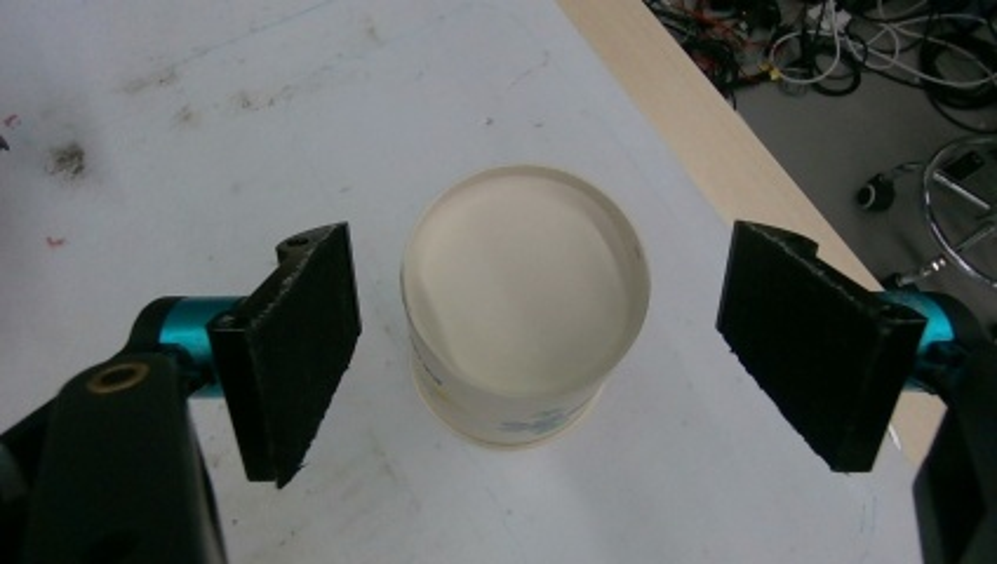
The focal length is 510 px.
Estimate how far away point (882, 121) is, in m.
1.130
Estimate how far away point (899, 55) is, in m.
1.171
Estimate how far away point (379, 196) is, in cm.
31.7
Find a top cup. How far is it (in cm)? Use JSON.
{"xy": [525, 283], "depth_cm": 11.6}
